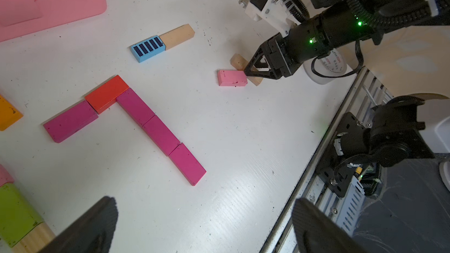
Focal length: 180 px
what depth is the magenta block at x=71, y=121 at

25.8 centimeters

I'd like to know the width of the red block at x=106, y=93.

3.4 centimeters

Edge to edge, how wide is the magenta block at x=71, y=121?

3.4 centimeters

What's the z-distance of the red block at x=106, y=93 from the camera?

28.5 centimeters

